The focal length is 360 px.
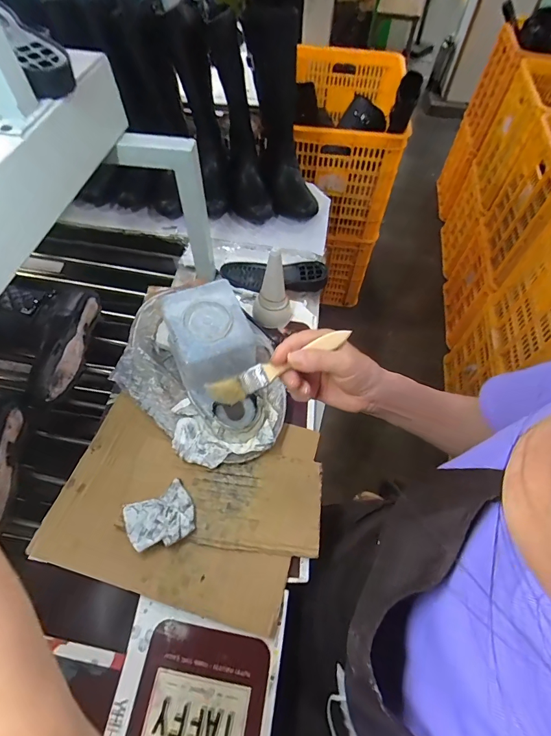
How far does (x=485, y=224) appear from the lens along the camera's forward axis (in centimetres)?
152.2

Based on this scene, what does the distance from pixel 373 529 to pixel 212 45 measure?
0.88 metres

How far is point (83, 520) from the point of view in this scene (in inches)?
18.76

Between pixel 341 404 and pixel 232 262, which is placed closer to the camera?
pixel 341 404

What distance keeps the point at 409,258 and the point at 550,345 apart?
1.01 meters

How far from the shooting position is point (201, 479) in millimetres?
499

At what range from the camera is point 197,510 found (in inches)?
18.78

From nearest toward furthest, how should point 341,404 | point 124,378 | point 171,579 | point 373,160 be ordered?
point 341,404 → point 171,579 → point 124,378 → point 373,160

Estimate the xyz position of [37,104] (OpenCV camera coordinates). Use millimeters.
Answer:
(-241, -267, 368)

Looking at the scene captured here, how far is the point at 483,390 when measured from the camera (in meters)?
0.40

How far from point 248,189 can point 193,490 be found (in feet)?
2.08

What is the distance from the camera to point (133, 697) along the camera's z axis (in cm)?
39.5

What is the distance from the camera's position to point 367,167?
116.1 cm

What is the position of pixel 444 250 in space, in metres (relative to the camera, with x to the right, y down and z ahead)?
(0.890, -0.620, 1.914)

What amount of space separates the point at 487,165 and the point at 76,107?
1678mm

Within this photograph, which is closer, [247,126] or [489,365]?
[247,126]

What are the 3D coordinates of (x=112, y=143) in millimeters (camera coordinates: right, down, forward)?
(-233, -320, 519)

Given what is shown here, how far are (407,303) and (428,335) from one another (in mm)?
179

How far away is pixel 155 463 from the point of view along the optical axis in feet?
1.69

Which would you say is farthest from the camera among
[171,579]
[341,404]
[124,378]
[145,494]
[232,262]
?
[232,262]

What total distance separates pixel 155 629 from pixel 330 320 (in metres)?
1.37

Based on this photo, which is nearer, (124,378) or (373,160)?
(124,378)

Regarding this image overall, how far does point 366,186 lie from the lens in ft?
4.01
